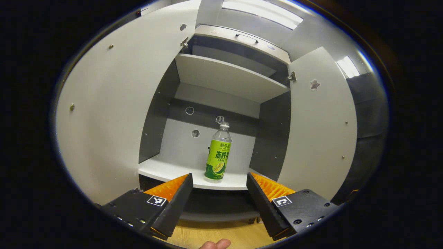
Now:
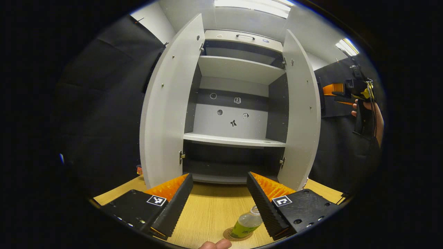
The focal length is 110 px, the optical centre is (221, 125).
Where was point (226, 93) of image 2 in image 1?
[207, 109]
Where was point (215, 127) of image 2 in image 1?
[188, 151]
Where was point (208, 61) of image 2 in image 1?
[193, 62]
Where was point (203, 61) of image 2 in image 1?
[185, 62]
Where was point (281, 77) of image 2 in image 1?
[282, 95]
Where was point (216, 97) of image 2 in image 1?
[194, 112]
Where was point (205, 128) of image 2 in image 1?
[174, 153]
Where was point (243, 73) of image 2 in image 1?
[234, 85]
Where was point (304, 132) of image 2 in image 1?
[306, 179]
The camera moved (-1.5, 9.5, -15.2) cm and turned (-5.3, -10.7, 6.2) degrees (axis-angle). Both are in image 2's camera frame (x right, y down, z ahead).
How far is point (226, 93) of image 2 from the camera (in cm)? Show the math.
Same point in image 1: (207, 109)
Lens distortion: too large to triangulate
Depth by eye ≈ 67.3 cm
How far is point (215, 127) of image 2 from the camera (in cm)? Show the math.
Same point in image 1: (188, 151)
Lens distortion: too large to triangulate
Depth by eye ≈ 68.5 cm
